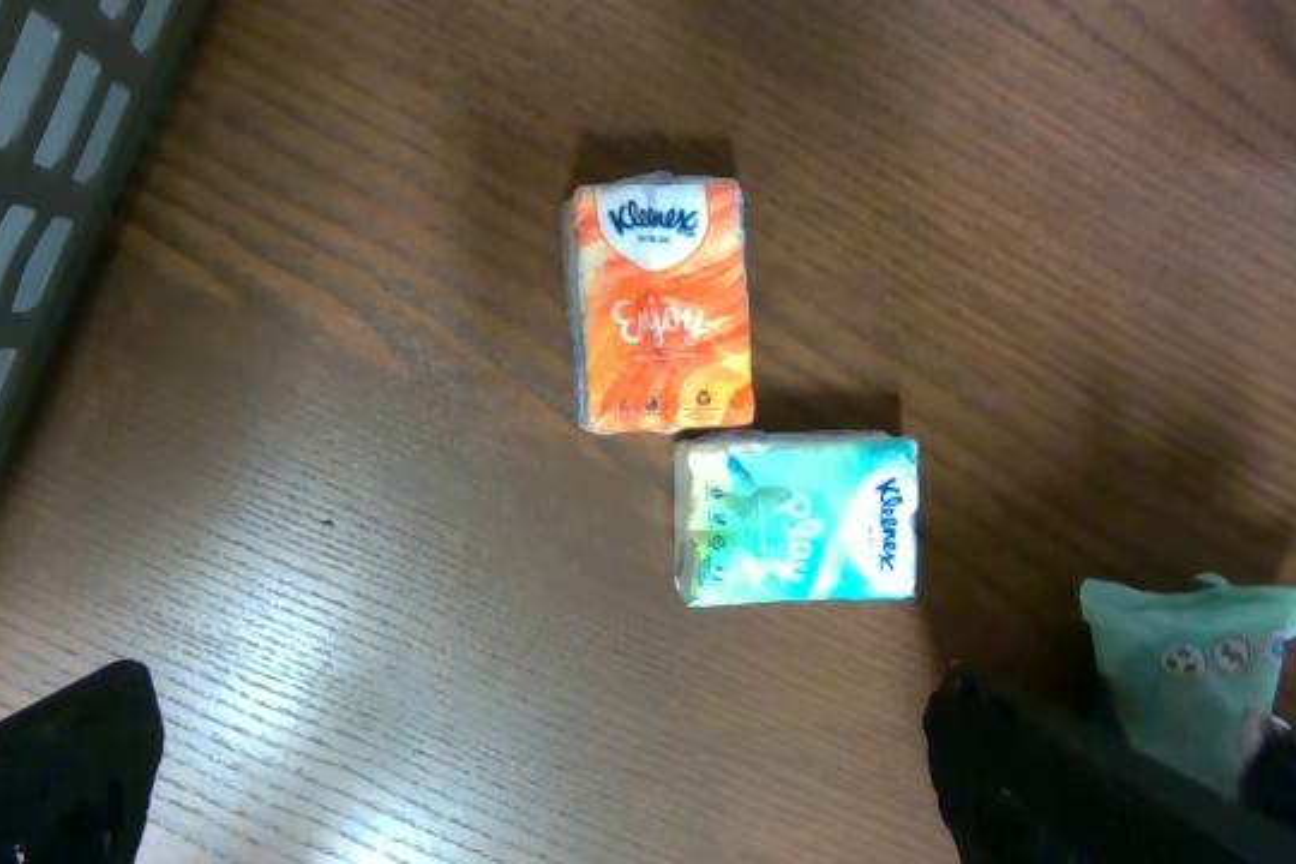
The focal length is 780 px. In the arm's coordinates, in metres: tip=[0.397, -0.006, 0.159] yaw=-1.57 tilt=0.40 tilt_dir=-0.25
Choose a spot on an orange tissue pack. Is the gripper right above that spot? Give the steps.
Orange tissue pack: pixel (656, 224)
Going straight down, the gripper lands at: (478, 500)
Offset right in the picture ≈ 0.051 m
Offset up in the picture ≈ 0.087 m
Picture right, in the arm's axes = (cos(yaw), sin(yaw)) = (cos(-1.57), sin(-1.57)) = (0.001, -1.000)
Picture up, in the arm's axes = (-sin(yaw), cos(yaw)) = (1.000, 0.001)
Move = offset right × picture right + offset up × picture up = 0.051 × (0.001, -1.000) + 0.087 × (1.000, 0.001) = (0.087, -0.051) m
Target = tip + move = (0.397, -0.006) + (0.087, -0.051) = (0.484, -0.057) m
Length of the move = √(0.087² + (-0.051)²) = 0.101 m
Lined up (within 0.02 m)? 0.101 ≥ 0.02, so no
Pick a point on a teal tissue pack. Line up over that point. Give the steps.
Teal tissue pack: pixel (795, 502)
Going straight down, the gripper lands at: (478, 500)
Offset right in the picture ≈ 0.096 m
Offset up in the picture ≈ 0.004 m
Picture right, in the arm's axes = (cos(yaw), sin(yaw)) = (cos(-1.57), sin(-1.57)) = (0.001, -1.000)
Picture up, in the arm's axes = (-sin(yaw), cos(yaw)) = (1.000, 0.001)
Move = offset right × picture right + offset up × picture up = 0.096 × (0.001, -1.000) + 0.004 × (1.000, 0.001) = (0.004, -0.096) m
Target = tip + move = (0.397, -0.006) + (0.004, -0.096) = (0.401, -0.102) m
Length of the move = √(0.004² + (-0.096)²) = 0.096 m
Lined up before the move (within 0.02 m)? 0.096 ≥ 0.02, so no
